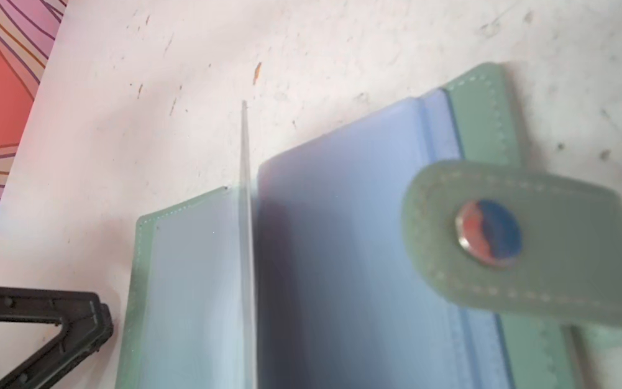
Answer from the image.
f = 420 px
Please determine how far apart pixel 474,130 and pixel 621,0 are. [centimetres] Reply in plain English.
A straight line from pixel 474,130 to pixel 621,0 would be 3.7 centimetres long.
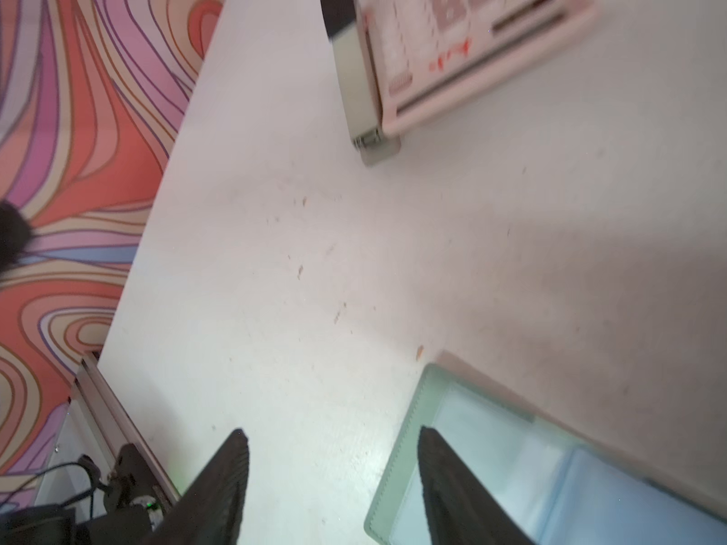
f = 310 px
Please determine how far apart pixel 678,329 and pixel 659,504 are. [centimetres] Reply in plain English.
A straight line from pixel 678,329 to pixel 659,504 would be 7.2 centimetres long.
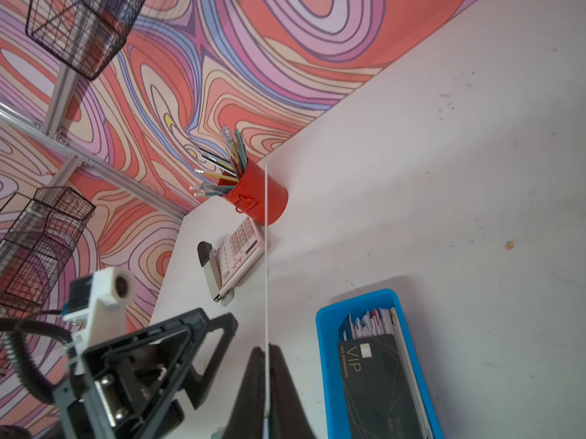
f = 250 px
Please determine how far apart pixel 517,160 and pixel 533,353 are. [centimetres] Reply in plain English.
A straight line from pixel 517,160 to pixel 533,353 would be 17.5 centimetres long.
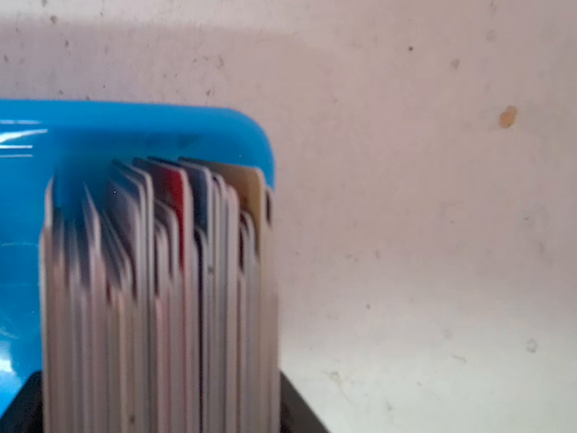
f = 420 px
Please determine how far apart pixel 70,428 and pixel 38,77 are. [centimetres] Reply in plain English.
A straight line from pixel 70,428 to pixel 38,77 would be 8.6 centimetres long.
